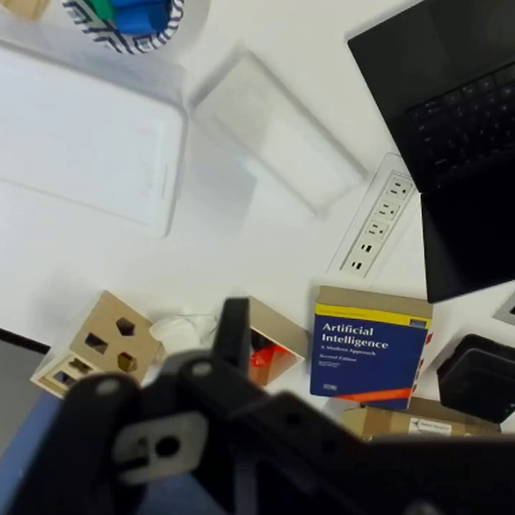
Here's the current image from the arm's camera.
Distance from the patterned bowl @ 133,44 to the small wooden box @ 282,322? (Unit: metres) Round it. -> 0.49 metres
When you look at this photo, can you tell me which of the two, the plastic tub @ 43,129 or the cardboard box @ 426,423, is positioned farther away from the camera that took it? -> the cardboard box
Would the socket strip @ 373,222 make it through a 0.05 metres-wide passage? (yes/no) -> no
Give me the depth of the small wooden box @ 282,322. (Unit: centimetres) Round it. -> 90 centimetres
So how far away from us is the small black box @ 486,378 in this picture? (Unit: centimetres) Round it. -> 85 centimetres
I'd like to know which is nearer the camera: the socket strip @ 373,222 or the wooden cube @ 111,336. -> the socket strip
